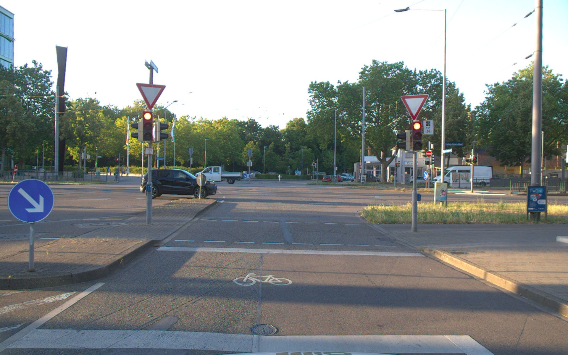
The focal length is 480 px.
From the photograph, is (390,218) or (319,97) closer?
(390,218)

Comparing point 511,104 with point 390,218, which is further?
point 511,104

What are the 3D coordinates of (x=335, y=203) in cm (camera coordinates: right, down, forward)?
(253, 145, 2563)

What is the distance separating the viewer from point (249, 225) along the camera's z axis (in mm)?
14590

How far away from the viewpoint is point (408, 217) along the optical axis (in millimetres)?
17178

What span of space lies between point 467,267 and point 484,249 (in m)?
1.76

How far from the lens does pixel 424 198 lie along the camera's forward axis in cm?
2974

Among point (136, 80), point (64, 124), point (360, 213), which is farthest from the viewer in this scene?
point (64, 124)

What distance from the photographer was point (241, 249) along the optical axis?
10.1 metres

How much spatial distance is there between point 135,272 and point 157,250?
2.11m

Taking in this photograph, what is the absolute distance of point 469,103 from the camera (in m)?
59.5

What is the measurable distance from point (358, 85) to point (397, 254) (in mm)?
57760

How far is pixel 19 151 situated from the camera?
66.9m

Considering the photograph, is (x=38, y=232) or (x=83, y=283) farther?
(x=38, y=232)

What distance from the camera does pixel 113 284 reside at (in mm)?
6721

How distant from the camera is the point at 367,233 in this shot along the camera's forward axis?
1358 centimetres

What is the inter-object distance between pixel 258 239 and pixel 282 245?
3.54ft

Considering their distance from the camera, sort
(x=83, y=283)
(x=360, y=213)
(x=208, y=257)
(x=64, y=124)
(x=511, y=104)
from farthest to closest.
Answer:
1. (x=511, y=104)
2. (x=64, y=124)
3. (x=360, y=213)
4. (x=208, y=257)
5. (x=83, y=283)

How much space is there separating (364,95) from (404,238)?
161ft

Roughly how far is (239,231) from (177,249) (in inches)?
130

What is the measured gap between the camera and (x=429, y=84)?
6993cm

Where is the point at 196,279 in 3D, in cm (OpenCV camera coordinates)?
(-136, 149, 709)

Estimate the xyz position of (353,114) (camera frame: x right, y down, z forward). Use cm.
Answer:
(858, -765, 6362)
